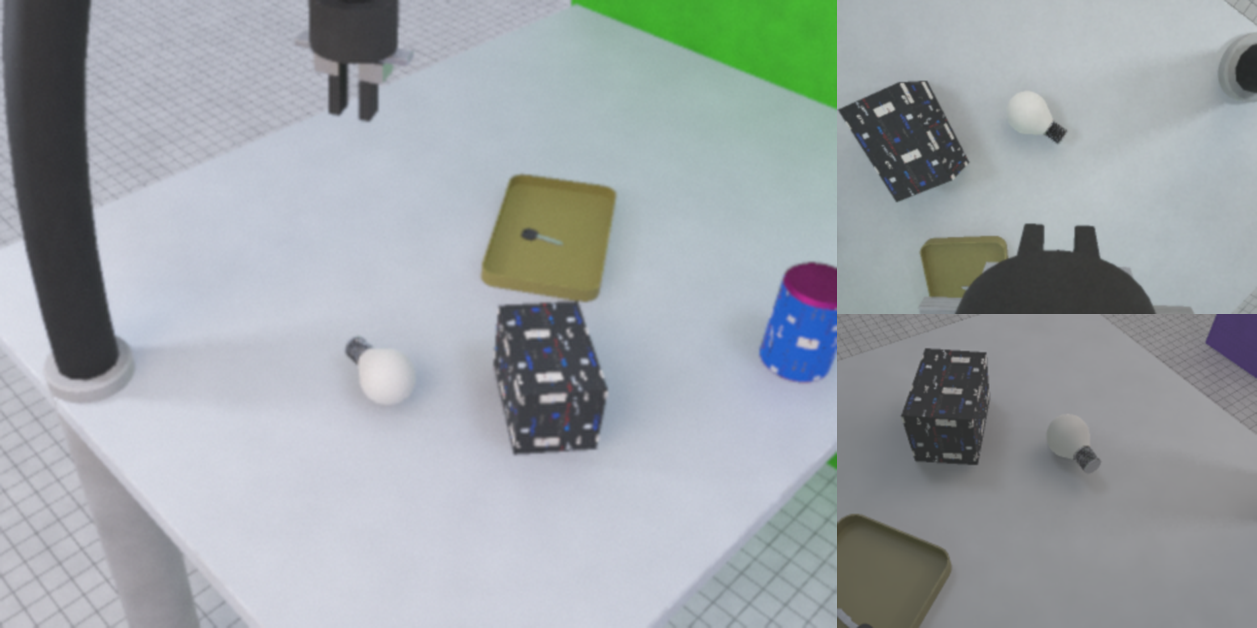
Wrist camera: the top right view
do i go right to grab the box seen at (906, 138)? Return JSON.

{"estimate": false}

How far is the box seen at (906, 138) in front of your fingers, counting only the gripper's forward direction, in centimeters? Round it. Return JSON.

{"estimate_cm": 21}

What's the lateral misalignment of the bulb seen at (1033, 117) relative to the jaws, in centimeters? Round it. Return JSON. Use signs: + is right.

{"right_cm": -4}

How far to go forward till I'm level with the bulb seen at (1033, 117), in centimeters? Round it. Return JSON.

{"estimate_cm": 25}

